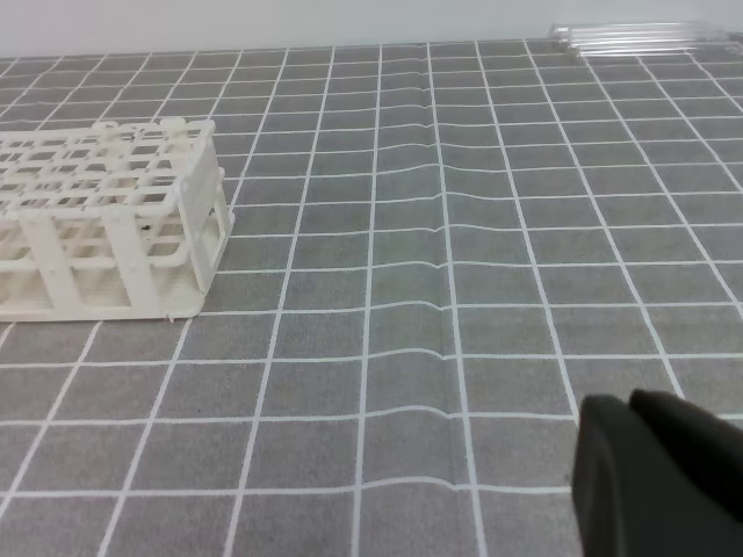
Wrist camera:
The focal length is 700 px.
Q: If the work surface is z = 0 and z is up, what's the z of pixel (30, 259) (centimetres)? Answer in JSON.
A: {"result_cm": 3.7}
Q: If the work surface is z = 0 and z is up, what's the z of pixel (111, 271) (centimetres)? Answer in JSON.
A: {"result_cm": 2.3}
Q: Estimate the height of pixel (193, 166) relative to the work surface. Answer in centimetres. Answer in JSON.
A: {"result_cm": 6.6}
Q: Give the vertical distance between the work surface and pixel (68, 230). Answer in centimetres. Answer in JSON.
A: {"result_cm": 5.2}
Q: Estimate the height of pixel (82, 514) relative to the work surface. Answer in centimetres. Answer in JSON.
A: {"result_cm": 0.0}
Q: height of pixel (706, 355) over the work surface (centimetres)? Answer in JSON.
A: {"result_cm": 0.0}
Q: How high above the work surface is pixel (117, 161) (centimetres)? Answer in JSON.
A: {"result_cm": 6.3}
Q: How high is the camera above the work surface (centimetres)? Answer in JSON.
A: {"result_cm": 22.9}
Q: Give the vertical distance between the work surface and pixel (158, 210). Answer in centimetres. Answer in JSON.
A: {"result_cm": 6.5}
